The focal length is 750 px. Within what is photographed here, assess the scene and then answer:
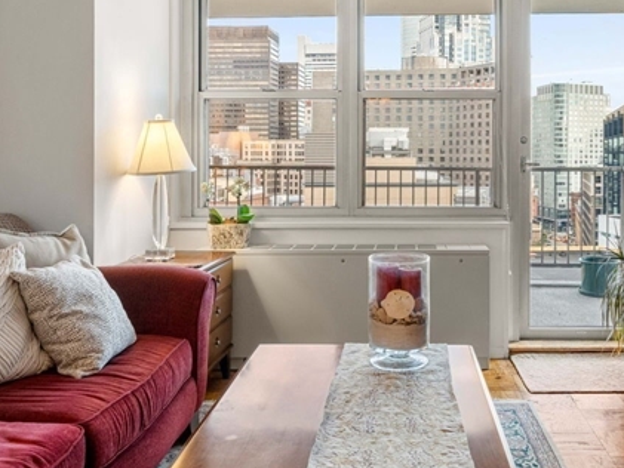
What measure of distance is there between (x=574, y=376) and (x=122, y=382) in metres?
2.35

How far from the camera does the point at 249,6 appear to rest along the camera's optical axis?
14.4ft

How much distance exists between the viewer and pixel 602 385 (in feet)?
11.9

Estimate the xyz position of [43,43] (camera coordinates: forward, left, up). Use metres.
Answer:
(3.32, 1.16, 0.84)

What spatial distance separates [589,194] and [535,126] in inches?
20.3

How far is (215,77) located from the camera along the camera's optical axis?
4.45m

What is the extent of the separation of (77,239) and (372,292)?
4.29 feet

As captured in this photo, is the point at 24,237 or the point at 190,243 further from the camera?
the point at 190,243

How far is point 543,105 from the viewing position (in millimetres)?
4258

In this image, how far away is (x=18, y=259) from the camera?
2.50m

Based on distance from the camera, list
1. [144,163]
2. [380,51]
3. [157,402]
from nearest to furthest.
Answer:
[157,402] → [144,163] → [380,51]

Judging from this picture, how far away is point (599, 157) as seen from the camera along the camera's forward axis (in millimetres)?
4261

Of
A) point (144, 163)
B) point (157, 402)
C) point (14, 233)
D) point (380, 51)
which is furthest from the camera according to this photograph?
point (380, 51)

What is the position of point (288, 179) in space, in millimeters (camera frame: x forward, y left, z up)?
(4472, 129, 333)

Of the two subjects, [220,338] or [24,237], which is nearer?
[24,237]

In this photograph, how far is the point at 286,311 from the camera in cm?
404

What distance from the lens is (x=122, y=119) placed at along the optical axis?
3682 mm

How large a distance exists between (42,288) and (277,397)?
0.85 m

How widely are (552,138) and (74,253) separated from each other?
2739mm

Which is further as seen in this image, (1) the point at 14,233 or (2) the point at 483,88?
(2) the point at 483,88

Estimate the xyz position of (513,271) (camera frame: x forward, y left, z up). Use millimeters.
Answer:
(4345, -1182, -212)

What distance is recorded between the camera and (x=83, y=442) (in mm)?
2070

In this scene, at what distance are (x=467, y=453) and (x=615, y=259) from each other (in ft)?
9.52
